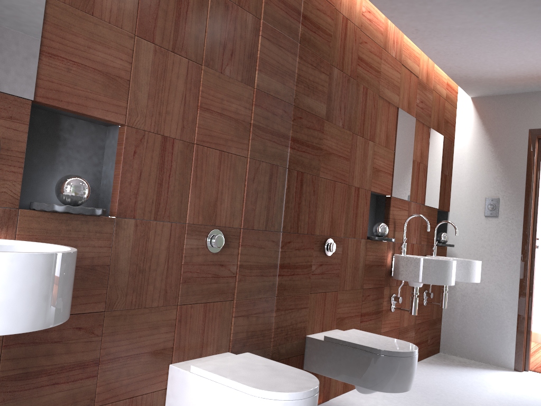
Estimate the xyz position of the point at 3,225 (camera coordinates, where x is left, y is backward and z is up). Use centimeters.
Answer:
(75, -132, -6)

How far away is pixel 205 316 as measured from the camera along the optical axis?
6.34 feet

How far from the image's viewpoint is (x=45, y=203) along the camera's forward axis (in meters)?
1.36

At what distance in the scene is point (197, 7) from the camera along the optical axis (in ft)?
6.05

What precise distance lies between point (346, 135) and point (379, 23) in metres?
0.51

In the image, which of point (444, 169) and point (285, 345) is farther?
point (285, 345)

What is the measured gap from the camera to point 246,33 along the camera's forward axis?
2.06m

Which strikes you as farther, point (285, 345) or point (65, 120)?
point (285, 345)

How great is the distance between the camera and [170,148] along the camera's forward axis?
1.77m

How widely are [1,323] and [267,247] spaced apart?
1386mm

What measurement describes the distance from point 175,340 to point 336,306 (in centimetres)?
72

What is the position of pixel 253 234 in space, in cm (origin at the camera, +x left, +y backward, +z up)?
(8, -214, -14)

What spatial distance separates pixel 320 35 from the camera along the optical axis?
2287 millimetres

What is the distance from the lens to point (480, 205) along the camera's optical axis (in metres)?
1.75

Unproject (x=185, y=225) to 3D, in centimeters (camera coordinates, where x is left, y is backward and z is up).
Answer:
(33, -184, -9)

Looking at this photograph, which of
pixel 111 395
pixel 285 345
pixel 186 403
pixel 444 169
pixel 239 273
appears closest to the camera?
pixel 111 395

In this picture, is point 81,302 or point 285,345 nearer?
point 81,302

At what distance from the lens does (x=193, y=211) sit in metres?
1.86

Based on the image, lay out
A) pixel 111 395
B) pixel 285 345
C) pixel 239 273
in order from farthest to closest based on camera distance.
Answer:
1. pixel 285 345
2. pixel 239 273
3. pixel 111 395

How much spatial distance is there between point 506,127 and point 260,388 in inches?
50.3

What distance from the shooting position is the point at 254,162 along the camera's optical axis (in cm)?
213

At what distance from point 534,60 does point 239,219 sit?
1.29 metres

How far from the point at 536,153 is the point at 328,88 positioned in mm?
949
